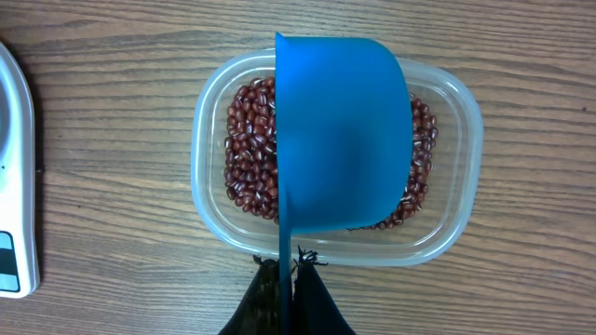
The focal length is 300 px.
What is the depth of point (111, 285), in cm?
25.8
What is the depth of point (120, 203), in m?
0.247
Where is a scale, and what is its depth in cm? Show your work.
Pixel: (20, 271)
Edge pixels: (20, 69), (20, 297)
Apparent span = 297 - 69 = 228 px
Actual span ≈ 18.1 cm
Distance from the camera = focal length × actual span / apparent span = 300 × 18.1 / 228 = 23.8 cm
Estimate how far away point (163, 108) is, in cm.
23.5
